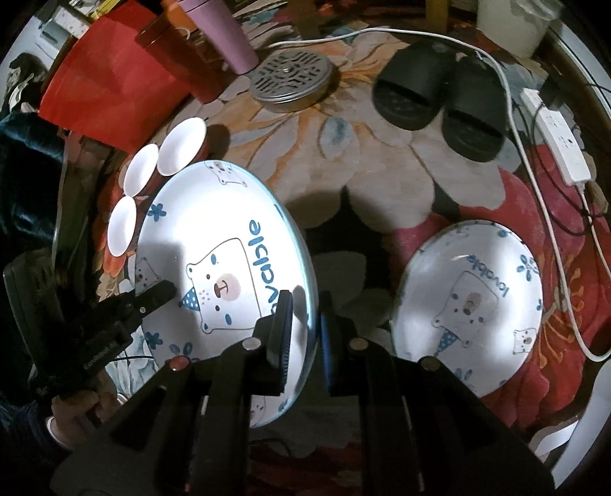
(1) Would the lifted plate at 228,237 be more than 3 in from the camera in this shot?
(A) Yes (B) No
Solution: A
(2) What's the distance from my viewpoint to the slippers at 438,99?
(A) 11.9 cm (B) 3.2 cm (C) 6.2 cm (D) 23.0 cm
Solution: D
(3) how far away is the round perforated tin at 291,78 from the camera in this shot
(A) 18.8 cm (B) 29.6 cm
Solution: B
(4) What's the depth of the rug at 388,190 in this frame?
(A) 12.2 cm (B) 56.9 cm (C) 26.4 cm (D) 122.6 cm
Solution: C
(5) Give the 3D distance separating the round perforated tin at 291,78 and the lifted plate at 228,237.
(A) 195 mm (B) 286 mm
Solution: B
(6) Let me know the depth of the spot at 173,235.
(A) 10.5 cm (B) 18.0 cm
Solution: B
